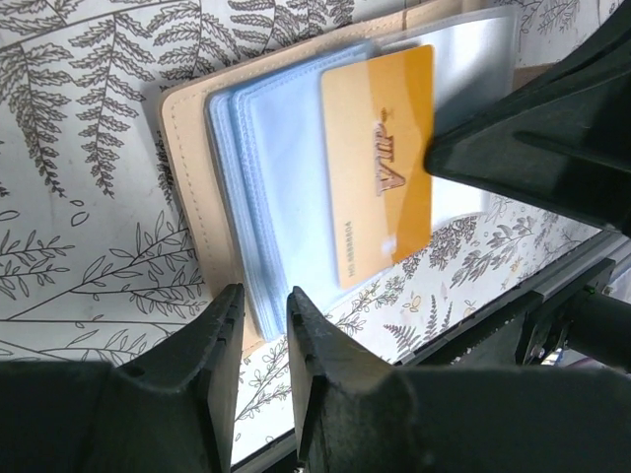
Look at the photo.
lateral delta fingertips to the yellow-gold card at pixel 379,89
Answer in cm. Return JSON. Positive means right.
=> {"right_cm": 4.0}
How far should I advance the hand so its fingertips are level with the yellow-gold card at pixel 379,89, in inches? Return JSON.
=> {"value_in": 2.1}
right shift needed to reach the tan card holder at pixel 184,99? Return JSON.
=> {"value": false}
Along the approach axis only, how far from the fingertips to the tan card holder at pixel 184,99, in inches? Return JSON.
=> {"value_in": 0.9}
